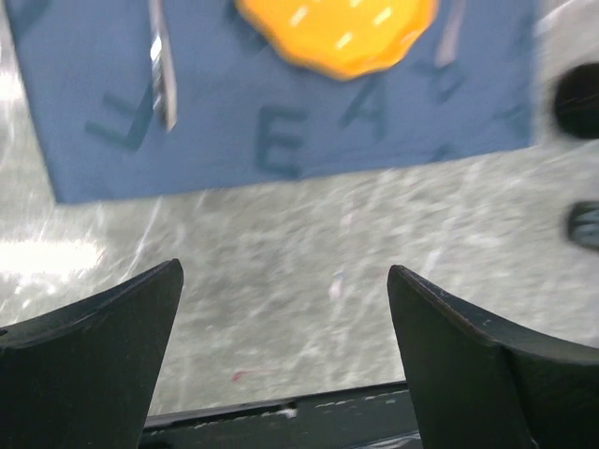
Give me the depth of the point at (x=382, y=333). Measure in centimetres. 40.3 cm, roughly.
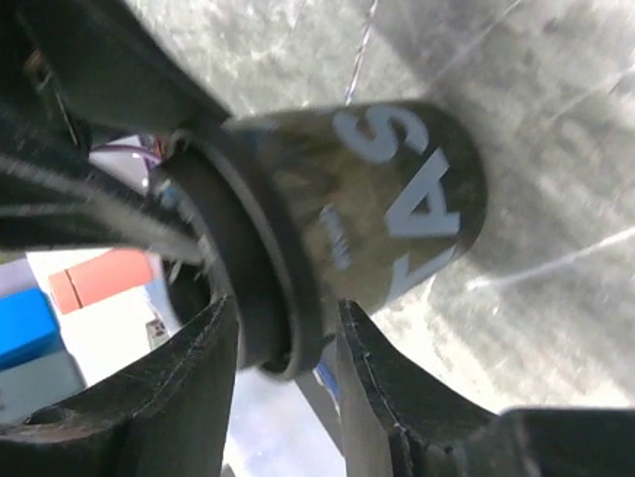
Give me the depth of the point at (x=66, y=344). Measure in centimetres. 248.5 cm, roughly.
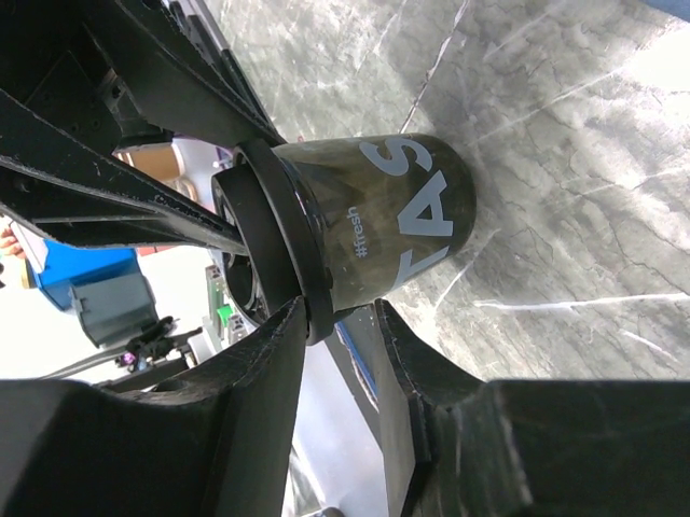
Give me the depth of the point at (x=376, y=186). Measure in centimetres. 16.3 cm, roughly.
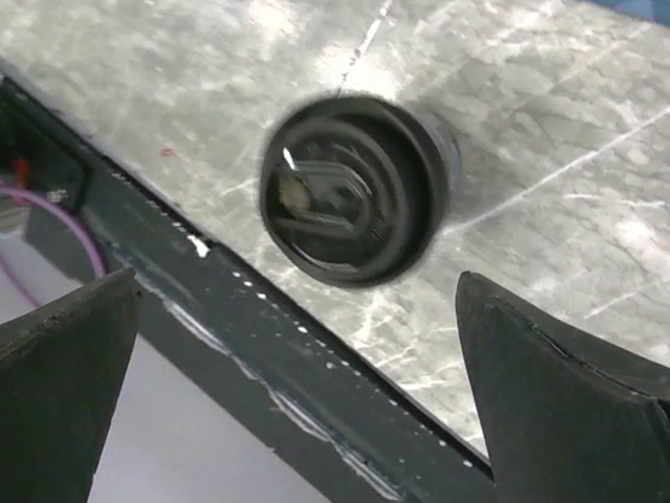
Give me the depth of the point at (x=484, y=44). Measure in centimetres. 28.9 cm, roughly.
